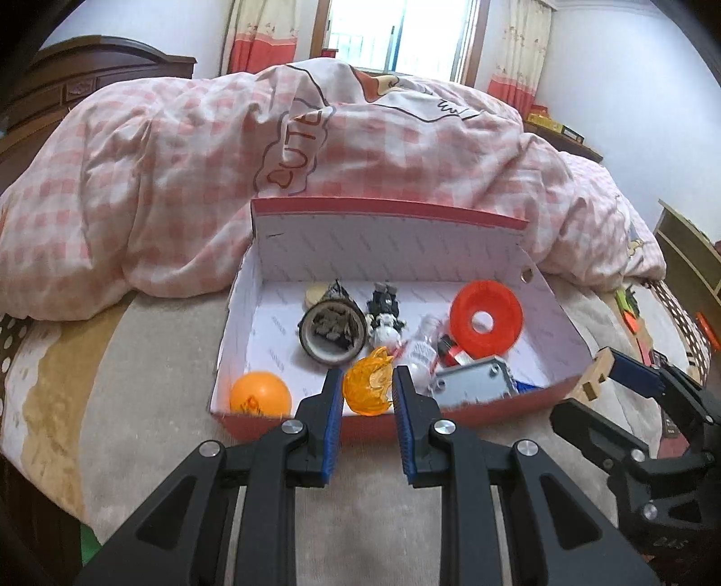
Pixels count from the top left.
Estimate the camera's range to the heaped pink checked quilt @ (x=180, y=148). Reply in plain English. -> The heaped pink checked quilt @ (x=180, y=148) has a depth from the camera of 17.4 cm.
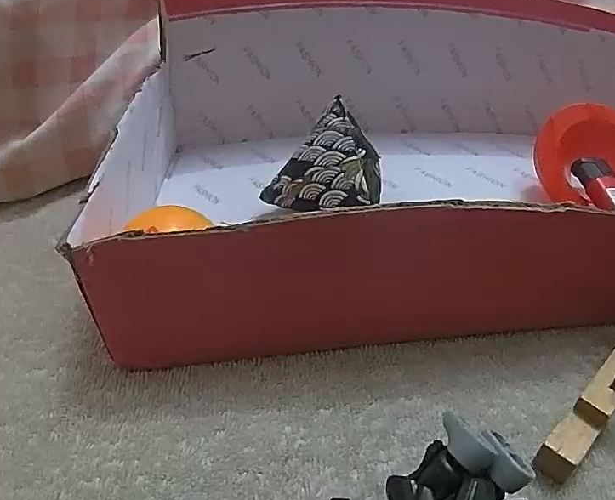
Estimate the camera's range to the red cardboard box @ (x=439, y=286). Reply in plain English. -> The red cardboard box @ (x=439, y=286) has a depth from the camera of 14.8 cm.
